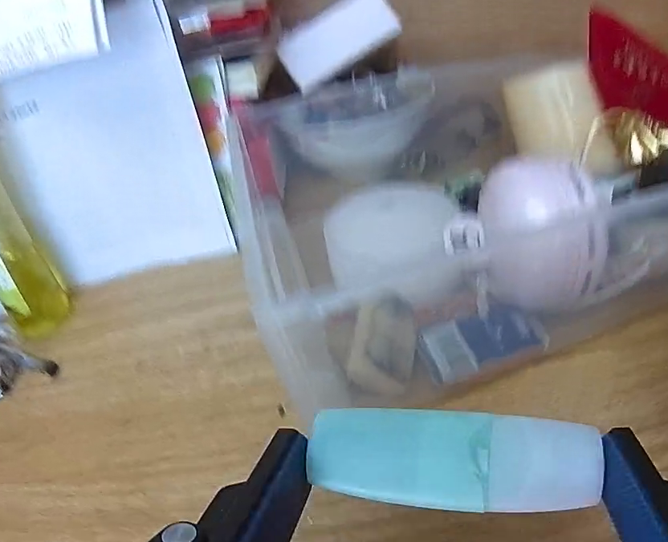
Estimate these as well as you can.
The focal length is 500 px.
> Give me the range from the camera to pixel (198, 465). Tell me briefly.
18.6 centimeters from the camera.
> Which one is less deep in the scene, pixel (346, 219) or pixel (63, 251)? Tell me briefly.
Pixel (346, 219).
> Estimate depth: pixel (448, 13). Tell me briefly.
It's about 32.5 centimeters away.
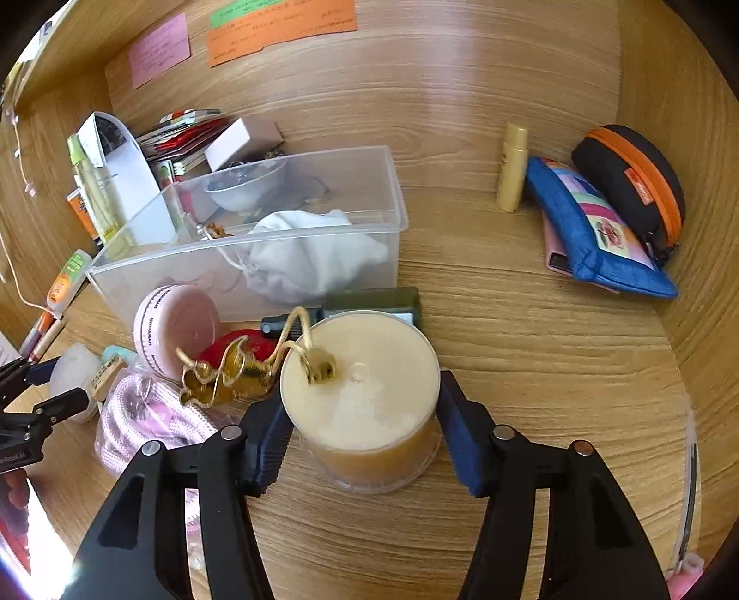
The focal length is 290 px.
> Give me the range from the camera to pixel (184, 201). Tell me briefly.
27.5 centimeters from the camera.
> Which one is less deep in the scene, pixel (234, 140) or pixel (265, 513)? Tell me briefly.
Pixel (265, 513).
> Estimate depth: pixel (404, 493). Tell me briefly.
It's about 11.5 centimeters away.
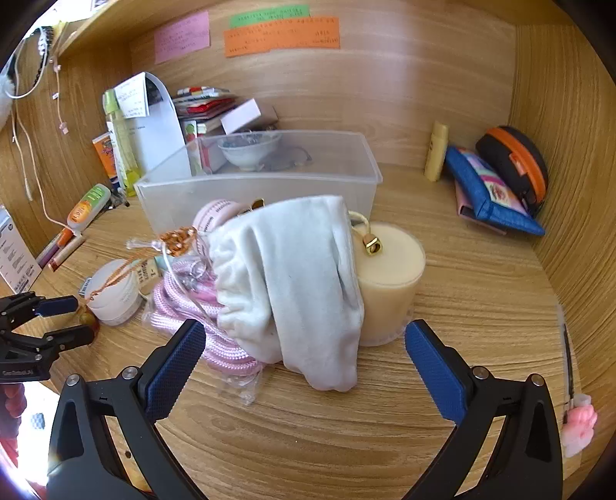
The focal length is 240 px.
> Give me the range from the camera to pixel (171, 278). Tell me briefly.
17.2 centimeters from the camera.
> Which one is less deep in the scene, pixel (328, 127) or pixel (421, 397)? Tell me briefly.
Pixel (421, 397).
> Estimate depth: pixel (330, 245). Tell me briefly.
It's about 11.7 centimeters away.
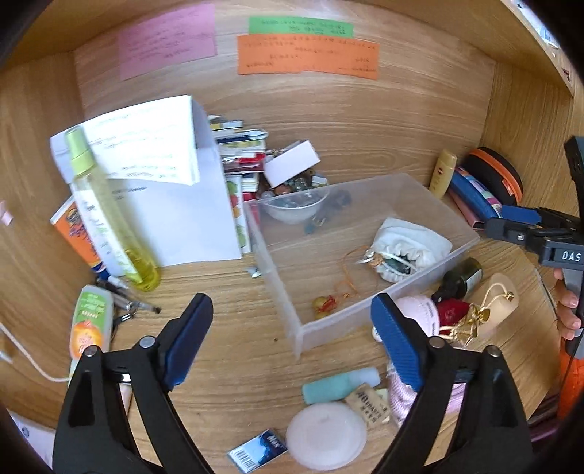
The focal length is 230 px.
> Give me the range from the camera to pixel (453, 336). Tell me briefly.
16.3 centimeters from the camera.
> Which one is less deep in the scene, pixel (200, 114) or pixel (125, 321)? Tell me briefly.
Pixel (200, 114).
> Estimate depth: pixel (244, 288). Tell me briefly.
It's about 25.6 centimeters away.
